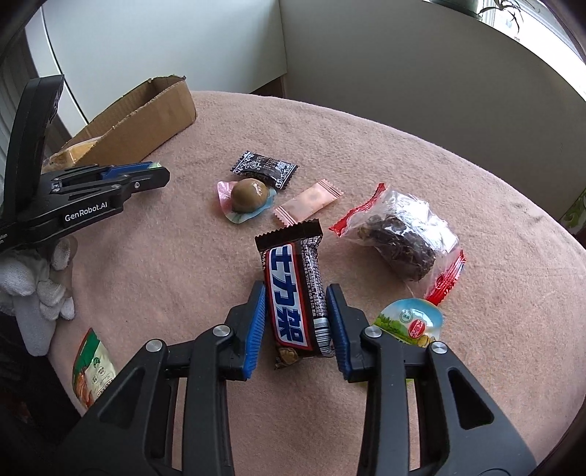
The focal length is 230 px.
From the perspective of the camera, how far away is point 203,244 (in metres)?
0.15

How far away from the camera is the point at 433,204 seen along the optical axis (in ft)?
0.50

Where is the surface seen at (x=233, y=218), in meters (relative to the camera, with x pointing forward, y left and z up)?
(0.161, 0.045, 0.009)

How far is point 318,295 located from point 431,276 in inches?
2.59

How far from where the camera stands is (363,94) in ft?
1.88

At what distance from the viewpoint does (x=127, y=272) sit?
142mm

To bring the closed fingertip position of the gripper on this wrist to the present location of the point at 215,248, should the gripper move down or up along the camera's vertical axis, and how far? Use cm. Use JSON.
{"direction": "up", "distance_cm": 2.4}

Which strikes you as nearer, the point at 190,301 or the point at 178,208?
the point at 190,301

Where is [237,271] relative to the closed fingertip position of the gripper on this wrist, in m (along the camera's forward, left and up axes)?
(0.011, 0.037, 0.011)

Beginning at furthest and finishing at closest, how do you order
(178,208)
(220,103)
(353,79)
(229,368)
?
1. (353,79)
2. (220,103)
3. (178,208)
4. (229,368)

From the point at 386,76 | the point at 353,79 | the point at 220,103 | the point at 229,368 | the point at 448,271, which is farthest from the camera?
the point at 353,79

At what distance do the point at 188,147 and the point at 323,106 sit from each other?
615 millimetres

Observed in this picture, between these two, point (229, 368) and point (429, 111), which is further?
point (429, 111)

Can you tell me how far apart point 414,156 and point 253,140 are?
0.16 metres

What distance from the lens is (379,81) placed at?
50.9cm

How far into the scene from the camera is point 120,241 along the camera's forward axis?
159 mm

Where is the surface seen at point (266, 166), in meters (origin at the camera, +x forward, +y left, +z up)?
(0.176, 0.022, 0.052)

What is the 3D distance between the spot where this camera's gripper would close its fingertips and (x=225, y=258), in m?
0.05

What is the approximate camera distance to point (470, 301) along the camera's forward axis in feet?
0.36

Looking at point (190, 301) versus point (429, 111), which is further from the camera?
point (429, 111)

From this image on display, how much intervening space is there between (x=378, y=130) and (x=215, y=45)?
478mm

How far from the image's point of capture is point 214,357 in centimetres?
6.2

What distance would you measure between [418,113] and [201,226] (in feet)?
2.12

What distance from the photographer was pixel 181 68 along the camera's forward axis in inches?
13.99

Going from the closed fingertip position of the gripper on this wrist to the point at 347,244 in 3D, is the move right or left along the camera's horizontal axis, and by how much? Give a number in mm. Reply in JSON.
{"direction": "right", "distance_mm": 33}

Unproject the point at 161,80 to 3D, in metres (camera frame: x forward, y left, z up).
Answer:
(0.254, 0.213, 0.242)

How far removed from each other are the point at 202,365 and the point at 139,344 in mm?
100
